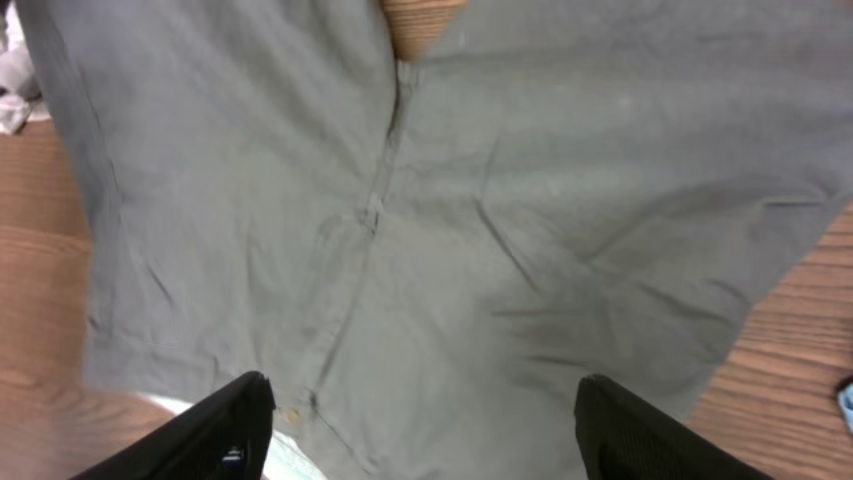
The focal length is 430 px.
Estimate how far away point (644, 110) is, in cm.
28.0
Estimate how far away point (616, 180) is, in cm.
28.5
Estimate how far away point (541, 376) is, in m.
0.300
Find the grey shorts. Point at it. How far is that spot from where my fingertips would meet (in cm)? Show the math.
Where the fingertips would meet: at (421, 397), depth ≈ 9.5 cm
Grey shorts: at (457, 228), depth ≈ 31.9 cm
Forward = object depth − fingertip depth = 31.9 − 9.5 = 22.4 cm
Right of the fingertips ≈ 2.6 cm
Down from the fingertips ≈ -4.2 cm
Distance = √(forward² + right² + down²) = √(22.4² + 2.6² + (-4.2)²) = 22.9 cm
